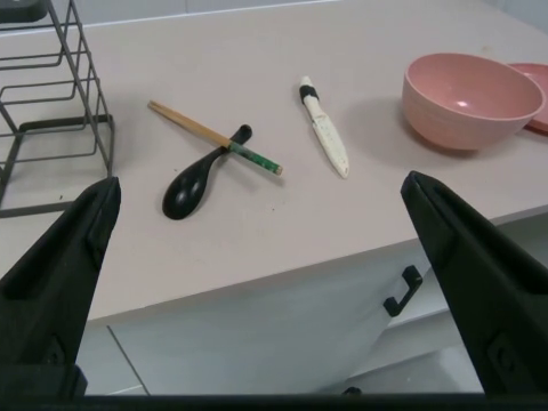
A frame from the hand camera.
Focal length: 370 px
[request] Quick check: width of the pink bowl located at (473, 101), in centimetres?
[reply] 14.3
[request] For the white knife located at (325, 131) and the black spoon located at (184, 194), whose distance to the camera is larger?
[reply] white knife
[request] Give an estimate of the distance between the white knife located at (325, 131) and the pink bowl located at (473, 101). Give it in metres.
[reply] 0.201
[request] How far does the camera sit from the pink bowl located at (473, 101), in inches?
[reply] 18.7
